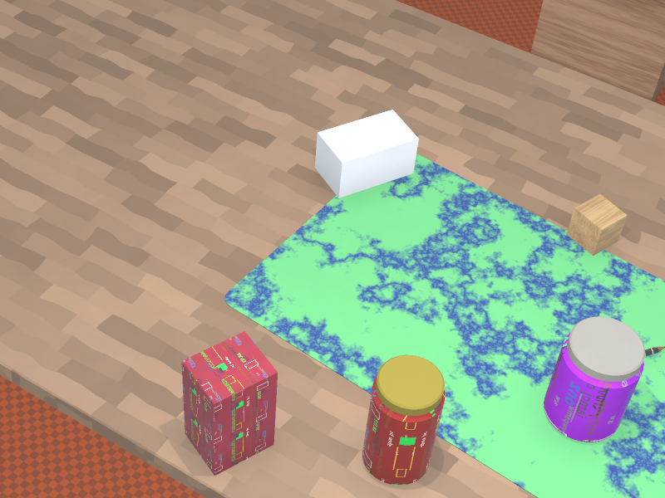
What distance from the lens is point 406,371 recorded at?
113.2cm

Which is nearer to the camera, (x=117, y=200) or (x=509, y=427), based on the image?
(x=509, y=427)

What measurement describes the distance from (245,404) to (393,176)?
0.508 metres

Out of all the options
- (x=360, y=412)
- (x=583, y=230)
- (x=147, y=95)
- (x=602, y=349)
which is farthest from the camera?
(x=147, y=95)

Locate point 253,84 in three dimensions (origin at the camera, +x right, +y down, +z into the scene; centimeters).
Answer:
(-11.9, -24.9, 167.5)

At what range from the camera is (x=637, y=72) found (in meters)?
2.914

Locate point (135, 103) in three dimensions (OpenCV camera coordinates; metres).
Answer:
(-0.288, -0.214, 1.625)

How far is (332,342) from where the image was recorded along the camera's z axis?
133.4cm

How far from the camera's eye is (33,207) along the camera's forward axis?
57.52 inches

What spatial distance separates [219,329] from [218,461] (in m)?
0.204

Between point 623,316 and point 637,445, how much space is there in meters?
0.194

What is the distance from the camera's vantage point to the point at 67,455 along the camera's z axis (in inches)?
82.87

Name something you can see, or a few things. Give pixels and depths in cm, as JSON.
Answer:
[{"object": "box", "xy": [366, 153], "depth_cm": 148.0}, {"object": "jar", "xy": [594, 378], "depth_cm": 118.0}]

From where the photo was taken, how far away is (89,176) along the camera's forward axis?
4.952 feet

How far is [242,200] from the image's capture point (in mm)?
1497

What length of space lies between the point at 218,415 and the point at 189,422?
0.088 m

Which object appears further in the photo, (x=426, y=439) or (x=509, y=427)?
(x=509, y=427)

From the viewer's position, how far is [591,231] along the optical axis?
1449 mm
